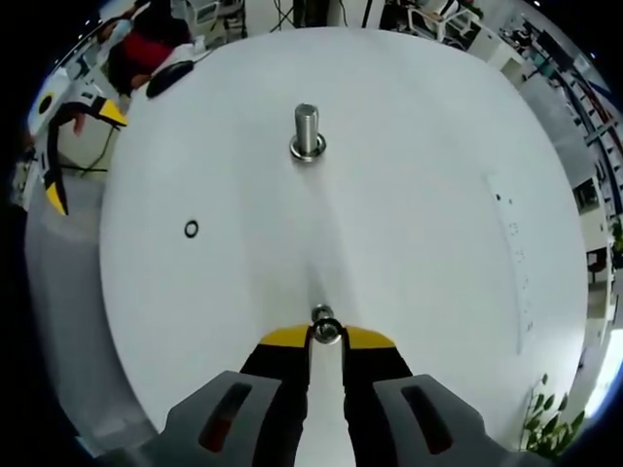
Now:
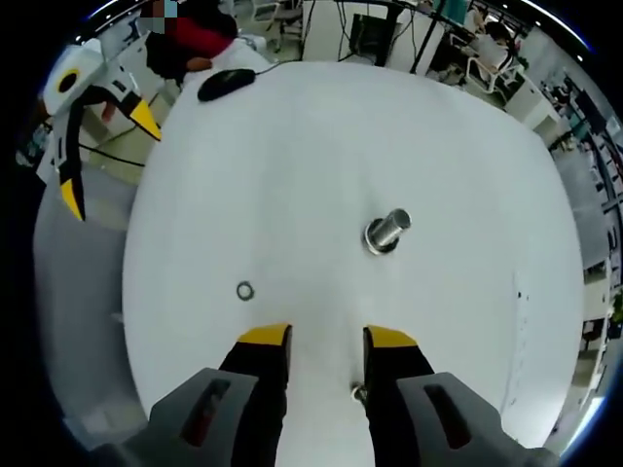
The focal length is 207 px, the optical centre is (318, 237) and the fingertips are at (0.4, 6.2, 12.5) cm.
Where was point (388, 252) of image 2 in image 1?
[318, 158]
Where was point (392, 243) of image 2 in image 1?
[319, 147]
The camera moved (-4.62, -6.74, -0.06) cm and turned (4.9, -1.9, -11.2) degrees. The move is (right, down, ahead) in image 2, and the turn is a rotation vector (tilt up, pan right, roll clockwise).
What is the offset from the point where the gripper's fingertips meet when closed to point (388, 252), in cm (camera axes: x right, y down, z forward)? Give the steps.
In image 1: (318, 158)
Lens distortion: small
Without the rotation = (318, 158) rotated by (-4.9, 1.9, 11.2) degrees = (338, 180)
Disparity in y = 180 - 252 = -72 px
Pixels from centre = 180 - 237 = -57 px
Depth = (focal length × move down - pixels from centre × move ahead) / disparity = (207 × (-6.74) - (-57) × (-0.06)) / (-72) = (-1395.18 - 3.42) / (-72) = -1398.6 / (-72) = 19.4 cm
Right of the camera ≈ 6.8 cm
Down from the camera ≈ 1.4 cm
From the fingertips = (right, down, depth) - fingertips = (6.8, 1.4, 19.4) - (0.4, 6.2, 12.5) = (6.4, -4.8, 6.9) cm
Would closing now pinch that exact spot? no
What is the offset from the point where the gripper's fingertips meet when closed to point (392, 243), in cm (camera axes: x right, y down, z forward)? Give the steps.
In image 1: (319, 147)
Lens distortion: too large to triangulate
Estimated depth ≈ 19.3 cm
Right of the camera ≈ 7.2 cm
Down from the camera ≈ 0.6 cm
From the fingertips = (right, down, depth) - fingertips = (7.2, 0.6, 19.3) - (0.4, 6.2, 12.5) = (6.8, -5.6, 6.8) cm
Would closing now pinch that exact spot? no
